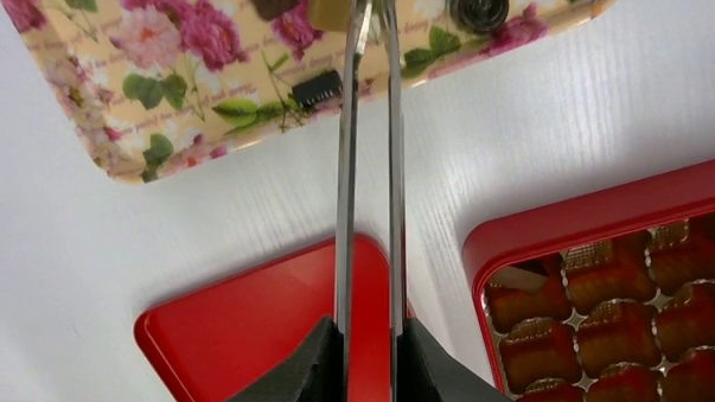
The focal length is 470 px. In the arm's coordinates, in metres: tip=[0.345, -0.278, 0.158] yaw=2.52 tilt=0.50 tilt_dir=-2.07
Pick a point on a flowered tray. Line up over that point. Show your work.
Flowered tray: at (168, 76)
Going straight down, the gripper lands at: (386, 215)
Gap right in the picture ≈ -0.120 m
Gap up in the picture ≈ 0.079 m
Picture right, in the arm's axes = (cos(yaw), sin(yaw)) = (cos(2.52), sin(2.52)) = (-0.813, 0.582)
Picture up, in the arm's axes = (-sin(yaw), cos(yaw)) = (-0.582, -0.813)
Move = gap right · picture right + gap up · picture up = -0.120 · (-0.813, 0.582) + 0.079 · (-0.582, -0.813) = (0.052, -0.134) m
Goal = tip + move = (0.345, -0.278) + (0.052, -0.134) = (0.397, -0.412) m
Length of the move = √(0.052² + (-0.134)²) = 0.144 m
Lined up before the move (within 0.02 m)? 0.144 ≥ 0.02, so no
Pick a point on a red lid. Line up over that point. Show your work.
Red lid: at (214, 339)
Going straight down, the gripper lands at: (386, 215)
Gap right in the picture ≈ -0.121 m
Gap up in the picture ≈ -0.093 m
Picture right, in the arm's axes = (cos(yaw), sin(yaw)) = (cos(2.52), sin(2.52)) = (-0.813, 0.582)
Picture up, in the arm's axes = (-sin(yaw), cos(yaw)) = (-0.582, -0.813)
Move = gap right · picture right + gap up · picture up = -0.121 · (-0.813, 0.582) + (-0.093) · (-0.582, -0.813) = (0.152, 0.005) m
Goal = tip + move = (0.345, -0.278) + (0.152, 0.005) = (0.497, -0.273) m
Length of the move = √(0.152² + 0.005²) = 0.152 m
Lined up before the move (within 0.02 m)? 0.152 ≥ 0.02, so no
